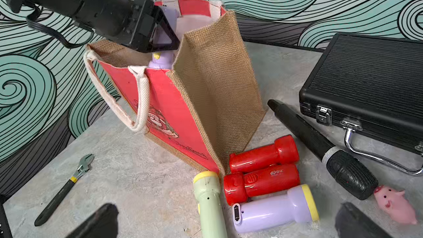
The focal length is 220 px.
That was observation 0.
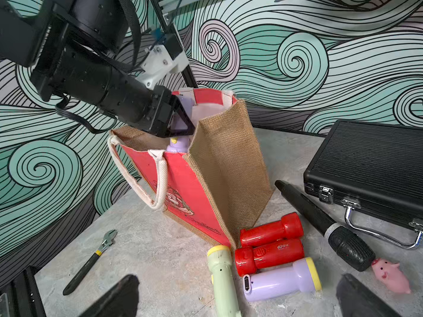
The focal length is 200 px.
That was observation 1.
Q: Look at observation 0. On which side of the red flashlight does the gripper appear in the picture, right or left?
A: Left
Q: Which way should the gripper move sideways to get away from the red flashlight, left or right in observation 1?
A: Left
